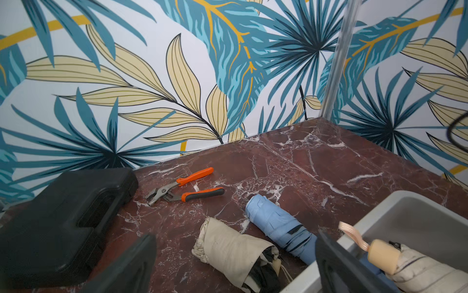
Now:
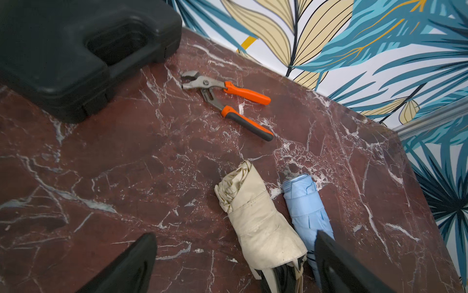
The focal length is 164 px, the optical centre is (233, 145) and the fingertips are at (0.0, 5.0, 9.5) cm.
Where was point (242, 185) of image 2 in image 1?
[205, 235]
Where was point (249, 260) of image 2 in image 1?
[234, 283]
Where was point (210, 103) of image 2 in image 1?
[172, 200]
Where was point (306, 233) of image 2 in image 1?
[274, 234]
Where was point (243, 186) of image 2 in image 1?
[206, 235]
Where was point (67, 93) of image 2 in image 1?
[74, 260]
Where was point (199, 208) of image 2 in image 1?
[191, 276]
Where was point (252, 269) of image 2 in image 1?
[240, 288]
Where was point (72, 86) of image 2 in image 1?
[75, 254]
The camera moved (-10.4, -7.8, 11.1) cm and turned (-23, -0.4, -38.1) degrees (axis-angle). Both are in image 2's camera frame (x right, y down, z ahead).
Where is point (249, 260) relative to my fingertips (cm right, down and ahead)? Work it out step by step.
In image 1: (234, 283)
Lens distortion: small
Corrected for the turn = (234, 283) rotated by (23, 0.4, 38.1) degrees = (184, 177)
Disparity in y = 177 − 260 = -83 px
Pixels from centre = 177 − 145 = 32 px
Depth = (focal length × move down − pixels from centre × move ahead) / disparity = (164 × (-7.8) − 32 × 11.1) / (-83) = (-1279.2 − 355.2) / (-83) = -1634.4 / (-83) = 19.7 cm
Right of the camera ≈ 1.9 cm
Down from the camera ≈ 12.8 cm
From the fingertips = (right, down, depth) − fingertips = (1.9, 12.8, 19.7) − (0.0, 5.0, 9.5) = (1.9, 7.8, 10.2) cm
Would the fingertips close on that exact spot? no
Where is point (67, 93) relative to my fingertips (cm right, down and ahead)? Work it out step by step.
In image 1: (74, 260)
Lens distortion: small, but non-square pixels can throw off triangulation
Estimated depth ≈ 17.4 cm
Right of the camera ≈ -17.6 cm
Down from the camera ≈ -5.2 cm
From the fingertips = (right, down, depth) − fingertips = (-17.6, -5.2, 17.4) − (0.0, 5.0, 9.5) = (-17.6, -10.2, 7.9) cm
Would the fingertips close on that exact spot? no
